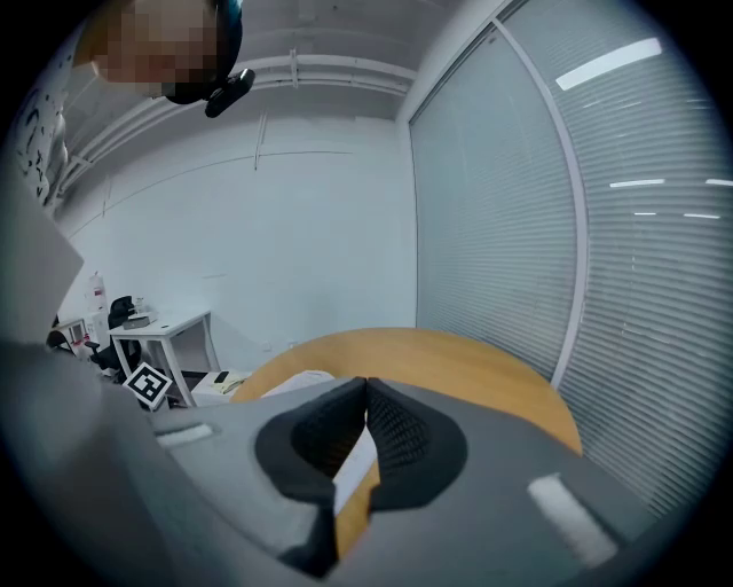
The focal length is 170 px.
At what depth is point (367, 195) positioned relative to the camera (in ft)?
4.853

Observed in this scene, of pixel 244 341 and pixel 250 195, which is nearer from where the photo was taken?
pixel 250 195

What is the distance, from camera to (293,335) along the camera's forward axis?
1.546m

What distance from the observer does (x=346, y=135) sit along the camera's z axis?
1356 mm

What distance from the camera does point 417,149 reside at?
116.3 cm

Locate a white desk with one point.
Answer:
(160, 330)

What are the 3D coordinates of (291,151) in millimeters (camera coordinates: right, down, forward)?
(-712, -1342, 1278)

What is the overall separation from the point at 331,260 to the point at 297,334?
76.1cm

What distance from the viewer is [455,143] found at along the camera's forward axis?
774 mm

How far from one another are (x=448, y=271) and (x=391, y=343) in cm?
60.2

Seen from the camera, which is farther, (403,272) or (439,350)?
(403,272)

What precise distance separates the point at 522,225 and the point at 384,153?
152.9 centimetres

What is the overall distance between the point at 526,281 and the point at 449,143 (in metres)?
0.939

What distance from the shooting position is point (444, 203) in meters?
0.977

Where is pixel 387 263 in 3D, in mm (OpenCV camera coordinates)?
(192, -293, 1595)

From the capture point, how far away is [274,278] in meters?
1.433

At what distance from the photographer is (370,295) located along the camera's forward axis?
1612mm
